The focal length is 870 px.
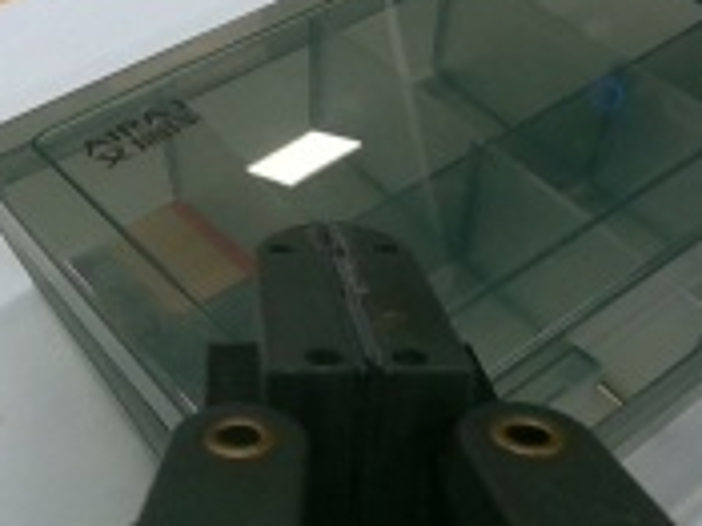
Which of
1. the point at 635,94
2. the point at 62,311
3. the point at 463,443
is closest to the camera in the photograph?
the point at 463,443

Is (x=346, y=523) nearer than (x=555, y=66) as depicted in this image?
Yes

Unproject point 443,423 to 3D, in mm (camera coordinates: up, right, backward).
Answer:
(-14, 8, -79)

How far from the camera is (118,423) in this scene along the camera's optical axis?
199 millimetres

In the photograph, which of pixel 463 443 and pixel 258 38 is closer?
pixel 463 443

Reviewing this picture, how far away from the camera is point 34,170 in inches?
7.52

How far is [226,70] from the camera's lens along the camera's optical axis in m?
0.225

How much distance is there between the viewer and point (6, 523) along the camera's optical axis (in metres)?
0.182

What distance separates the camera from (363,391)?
0.077 meters

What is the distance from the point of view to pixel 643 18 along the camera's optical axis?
244 mm

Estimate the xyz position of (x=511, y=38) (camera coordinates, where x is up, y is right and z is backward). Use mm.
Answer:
(63, 44, -250)

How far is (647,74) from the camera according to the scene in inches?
8.65

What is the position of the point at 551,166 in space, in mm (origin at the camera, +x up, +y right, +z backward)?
(25, 51, -230)

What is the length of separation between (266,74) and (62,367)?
9.3 centimetres

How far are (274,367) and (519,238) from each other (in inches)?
5.30

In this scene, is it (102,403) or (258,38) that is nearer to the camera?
(102,403)

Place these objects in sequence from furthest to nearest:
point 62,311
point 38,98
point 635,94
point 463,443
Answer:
point 38,98
point 635,94
point 62,311
point 463,443

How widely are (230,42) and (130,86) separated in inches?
1.20

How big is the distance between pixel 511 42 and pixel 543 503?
0.669 feet

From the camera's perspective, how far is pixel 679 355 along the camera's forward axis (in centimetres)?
16.7

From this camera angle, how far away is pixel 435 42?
0.854ft

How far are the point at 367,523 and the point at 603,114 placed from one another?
171mm
